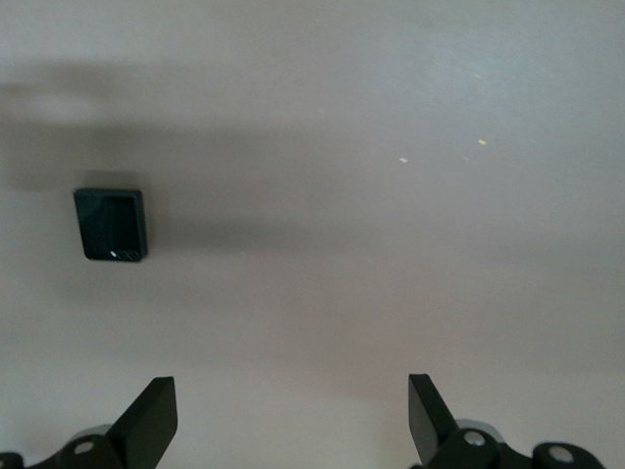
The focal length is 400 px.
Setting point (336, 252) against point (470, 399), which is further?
point (470, 399)

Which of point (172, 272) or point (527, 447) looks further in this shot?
point (527, 447)

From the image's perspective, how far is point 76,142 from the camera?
433mm

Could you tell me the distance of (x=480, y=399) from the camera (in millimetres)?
497

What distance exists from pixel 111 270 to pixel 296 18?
35.5cm

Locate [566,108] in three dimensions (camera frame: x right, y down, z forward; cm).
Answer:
(24.9, -12.4, 38.1)

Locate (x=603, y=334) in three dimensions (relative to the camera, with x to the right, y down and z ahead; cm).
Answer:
(34.3, 11.9, 45.4)

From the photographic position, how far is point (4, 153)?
443 millimetres

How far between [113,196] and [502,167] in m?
0.415

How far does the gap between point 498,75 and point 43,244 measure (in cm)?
53.9

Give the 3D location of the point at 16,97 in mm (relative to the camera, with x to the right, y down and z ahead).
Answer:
(-314, -146, 422)

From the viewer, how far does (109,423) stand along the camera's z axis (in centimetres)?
55.9

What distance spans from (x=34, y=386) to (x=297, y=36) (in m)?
0.578

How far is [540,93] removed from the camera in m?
0.379

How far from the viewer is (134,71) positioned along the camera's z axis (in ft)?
1.328

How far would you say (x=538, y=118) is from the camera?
38.6 centimetres

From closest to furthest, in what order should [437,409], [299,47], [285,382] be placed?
[437,409]
[299,47]
[285,382]

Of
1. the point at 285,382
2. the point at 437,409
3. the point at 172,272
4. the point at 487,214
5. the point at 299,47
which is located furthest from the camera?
the point at 285,382

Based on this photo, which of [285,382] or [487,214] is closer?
[487,214]

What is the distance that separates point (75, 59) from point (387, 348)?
0.469 metres

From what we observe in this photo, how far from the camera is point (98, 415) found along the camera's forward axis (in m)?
0.559

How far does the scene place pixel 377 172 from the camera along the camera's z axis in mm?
417

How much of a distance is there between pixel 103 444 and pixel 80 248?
0.432 m
